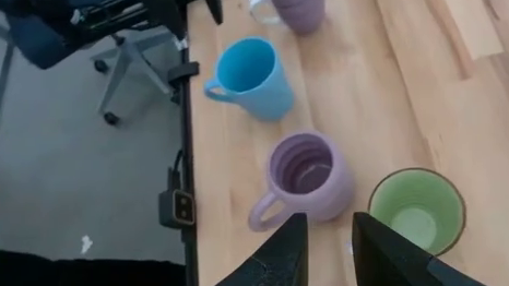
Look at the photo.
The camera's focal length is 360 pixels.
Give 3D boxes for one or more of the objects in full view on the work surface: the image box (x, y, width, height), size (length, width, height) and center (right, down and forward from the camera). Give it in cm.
blue mug: [204, 37, 90, 84]; [12.3, 8.8, 9.6]; [-0.9, -7.3, 52.1] cm

